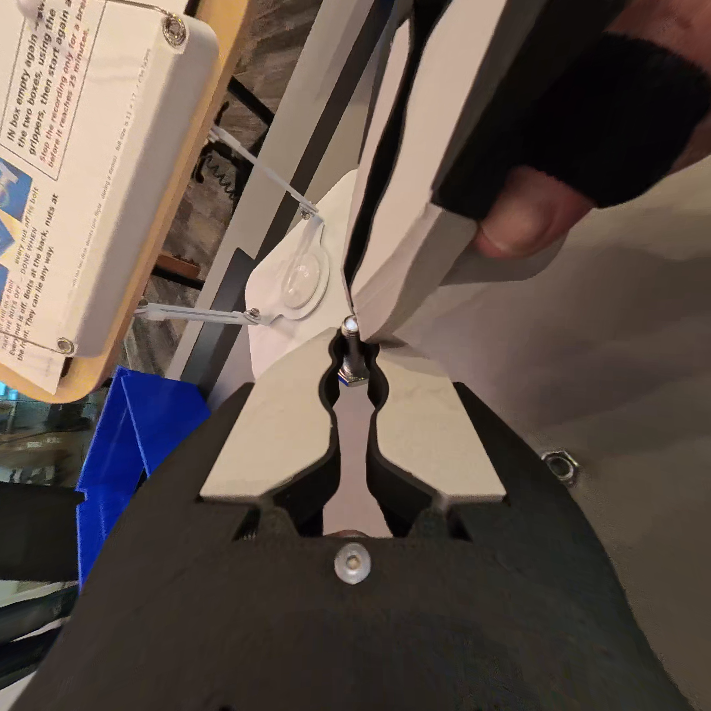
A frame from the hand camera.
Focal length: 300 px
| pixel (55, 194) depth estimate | 18.3 centimeters |
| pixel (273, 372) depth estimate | 9.7 centimeters |
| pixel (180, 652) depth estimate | 4.0 centimeters |
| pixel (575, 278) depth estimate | 17.1 centimeters |
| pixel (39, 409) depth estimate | 469.5 centimeters |
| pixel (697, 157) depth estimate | 9.5 centimeters |
